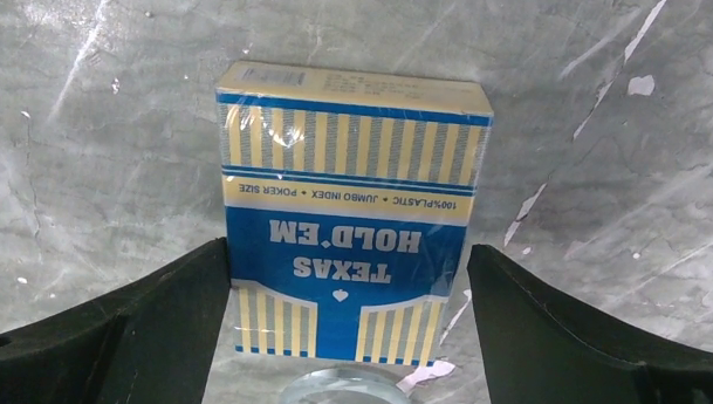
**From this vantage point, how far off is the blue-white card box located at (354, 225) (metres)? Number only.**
0.131

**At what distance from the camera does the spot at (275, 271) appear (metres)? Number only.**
0.141

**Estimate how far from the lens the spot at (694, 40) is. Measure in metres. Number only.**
0.126

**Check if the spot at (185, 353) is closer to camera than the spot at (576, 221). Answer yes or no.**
yes

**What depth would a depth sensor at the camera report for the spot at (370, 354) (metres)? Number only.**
0.157

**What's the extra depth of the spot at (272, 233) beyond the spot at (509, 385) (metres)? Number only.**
0.028

